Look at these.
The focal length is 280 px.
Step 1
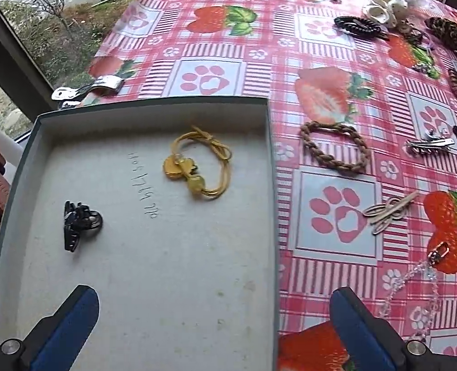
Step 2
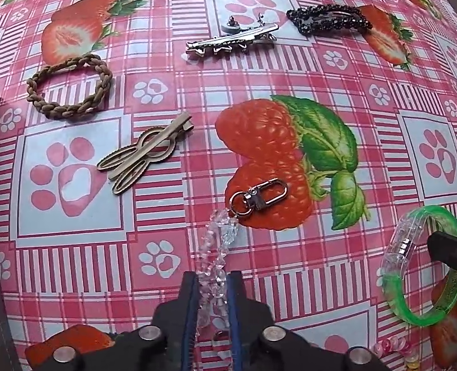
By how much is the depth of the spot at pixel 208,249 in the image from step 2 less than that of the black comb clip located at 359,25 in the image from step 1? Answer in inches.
6.5 inches.
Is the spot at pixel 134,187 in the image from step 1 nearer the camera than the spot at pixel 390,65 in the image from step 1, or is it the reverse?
The spot at pixel 134,187 in the image from step 1.
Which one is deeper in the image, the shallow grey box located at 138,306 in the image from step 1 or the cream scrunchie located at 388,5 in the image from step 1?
The cream scrunchie.
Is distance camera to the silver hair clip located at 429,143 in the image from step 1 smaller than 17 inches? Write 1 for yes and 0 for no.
1
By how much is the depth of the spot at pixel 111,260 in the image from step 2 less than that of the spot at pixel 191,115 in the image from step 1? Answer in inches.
3.8 inches.
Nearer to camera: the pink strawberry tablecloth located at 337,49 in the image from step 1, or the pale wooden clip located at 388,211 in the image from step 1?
The pale wooden clip.
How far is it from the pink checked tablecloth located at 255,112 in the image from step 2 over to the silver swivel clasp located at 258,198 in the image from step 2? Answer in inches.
2.0 inches.
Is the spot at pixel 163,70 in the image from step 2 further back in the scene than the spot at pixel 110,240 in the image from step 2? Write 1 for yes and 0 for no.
1
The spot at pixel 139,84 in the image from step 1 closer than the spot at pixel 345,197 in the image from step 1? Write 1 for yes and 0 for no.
0
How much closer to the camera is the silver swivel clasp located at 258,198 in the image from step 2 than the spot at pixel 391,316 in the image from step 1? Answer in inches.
1.0 inches.
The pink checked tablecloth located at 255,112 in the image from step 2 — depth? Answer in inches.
6.1 inches.
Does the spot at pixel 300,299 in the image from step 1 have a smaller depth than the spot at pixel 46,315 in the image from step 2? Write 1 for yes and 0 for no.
0
